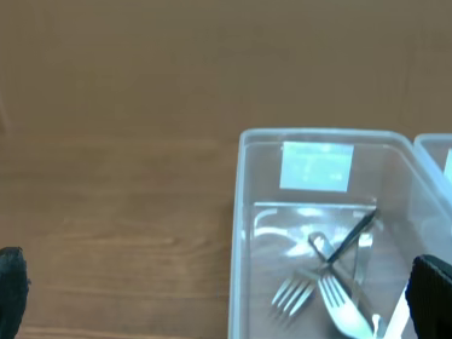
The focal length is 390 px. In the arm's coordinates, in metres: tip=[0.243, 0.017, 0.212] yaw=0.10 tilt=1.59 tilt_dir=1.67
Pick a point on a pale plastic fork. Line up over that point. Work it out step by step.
Pale plastic fork: at (352, 323)
Going straight down, the gripper lands: below the image
Offset right in the image ≈ 0.109 m
Offset up in the image ≈ 0.147 m
Image right, in the arm's axes = (cos(yaw), sin(yaw)) = (cos(0.10), sin(0.10)) = (0.995, 0.100)
Image up, in the arm's axes = (-sin(yaw), cos(yaw)) = (-0.100, 0.995)
Move = offset right * image right + offset up * image up = 0.109 * (0.995, 0.100) + 0.147 * (-0.100, 0.995) = (0.094, 0.157) m
Goal = tip + move = (0.243, 0.017) + (0.094, 0.157) = (0.337, 0.174) m
Length of the move = sqrt(0.094^2 + 0.157^2) = 0.183 m
Lined up before moving (within 0.02 m)? 0.183 >= 0.02, so no
